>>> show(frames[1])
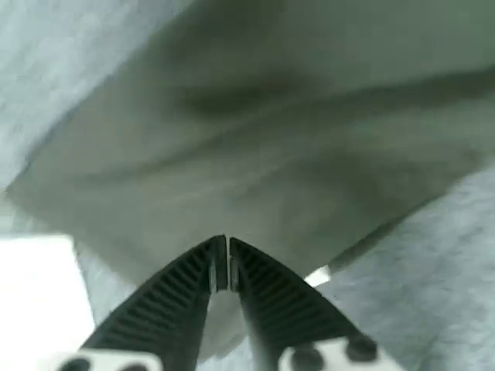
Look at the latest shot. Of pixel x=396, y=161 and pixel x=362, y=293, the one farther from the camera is pixel x=362, y=293.
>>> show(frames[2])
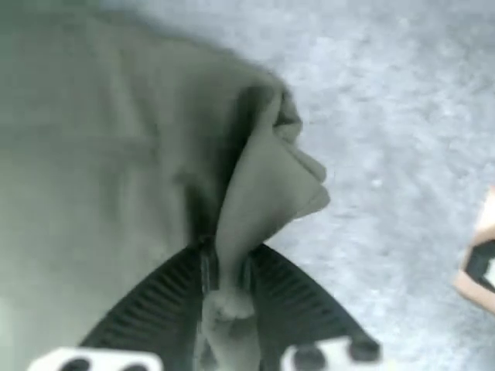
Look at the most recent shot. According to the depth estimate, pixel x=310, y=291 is 10.0 centimetres from the camera.
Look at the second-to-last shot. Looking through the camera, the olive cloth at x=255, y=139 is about 16.9 centimetres away.
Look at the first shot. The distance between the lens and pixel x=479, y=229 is 18.9 centimetres.
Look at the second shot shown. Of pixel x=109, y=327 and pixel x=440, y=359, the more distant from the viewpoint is pixel x=440, y=359.
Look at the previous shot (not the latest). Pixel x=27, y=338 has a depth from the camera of 23.3 centimetres.
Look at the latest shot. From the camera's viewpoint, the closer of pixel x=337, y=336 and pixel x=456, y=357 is pixel x=337, y=336.
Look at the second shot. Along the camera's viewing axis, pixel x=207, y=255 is 12.1 centimetres out.
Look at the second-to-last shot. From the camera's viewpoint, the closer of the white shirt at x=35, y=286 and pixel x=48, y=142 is pixel x=48, y=142.
